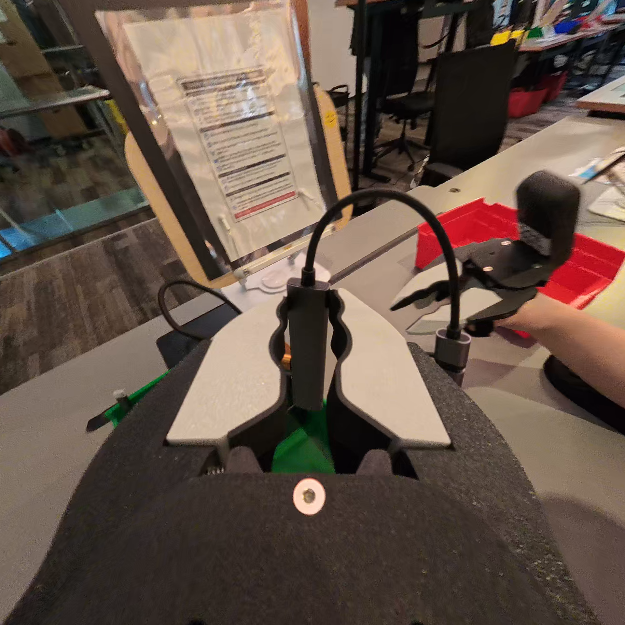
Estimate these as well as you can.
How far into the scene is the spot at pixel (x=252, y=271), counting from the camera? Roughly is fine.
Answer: 0.4 m
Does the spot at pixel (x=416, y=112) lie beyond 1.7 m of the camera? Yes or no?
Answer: yes
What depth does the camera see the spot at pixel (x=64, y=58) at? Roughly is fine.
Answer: 3.8 m
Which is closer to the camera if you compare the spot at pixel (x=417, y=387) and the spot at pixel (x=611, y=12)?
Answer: the spot at pixel (x=417, y=387)
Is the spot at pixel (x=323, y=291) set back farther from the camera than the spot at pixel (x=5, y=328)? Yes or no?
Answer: no
